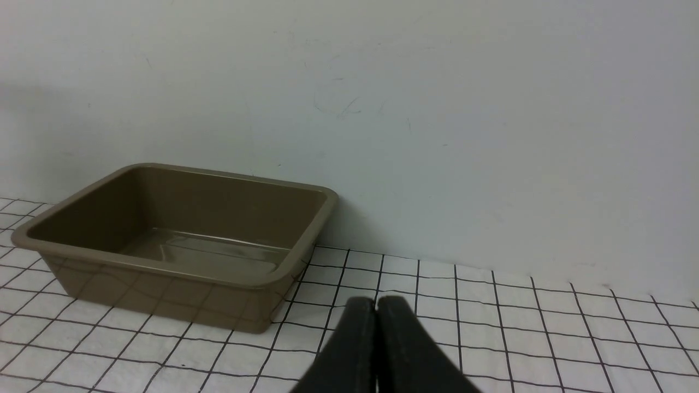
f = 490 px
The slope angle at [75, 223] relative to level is 85 degrees.
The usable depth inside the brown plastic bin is 96 mm.
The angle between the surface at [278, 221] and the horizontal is 89 degrees.
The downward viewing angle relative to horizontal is 25 degrees.
